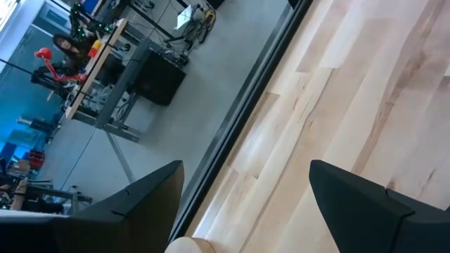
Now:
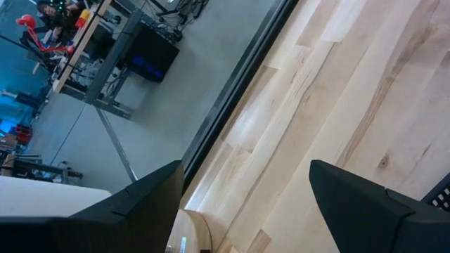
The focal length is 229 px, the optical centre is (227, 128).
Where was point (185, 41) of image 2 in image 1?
[191, 65]
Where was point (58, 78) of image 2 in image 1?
[71, 105]
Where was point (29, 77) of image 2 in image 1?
[43, 104]
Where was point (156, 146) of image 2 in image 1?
hidden
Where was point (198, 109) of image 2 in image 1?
[205, 130]
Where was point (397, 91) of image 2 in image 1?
[398, 115]
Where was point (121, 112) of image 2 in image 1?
[130, 136]
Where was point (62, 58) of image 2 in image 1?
[75, 86]
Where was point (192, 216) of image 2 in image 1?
[200, 244]
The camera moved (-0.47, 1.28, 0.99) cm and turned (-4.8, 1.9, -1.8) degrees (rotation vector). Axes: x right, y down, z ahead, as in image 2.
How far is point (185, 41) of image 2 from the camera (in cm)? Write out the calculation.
In image 1: (191, 65)
Lens distortion: small
Without the rotation = (191, 65) rotated by (4.8, -1.9, 1.8) degrees = (184, 42)
Disparity in x = 184 - 185 = -1 px, too small to triangulate
Depth ≈ 276.8 cm
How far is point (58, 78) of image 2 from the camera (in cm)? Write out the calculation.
In image 1: (71, 105)
Lens distortion: small
Without the rotation = (71, 105) rotated by (4.8, -1.9, 1.8) degrees = (59, 79)
Disparity in x = 59 - 58 = 1 px, too small to triangulate
Depth ≈ 233.8 cm
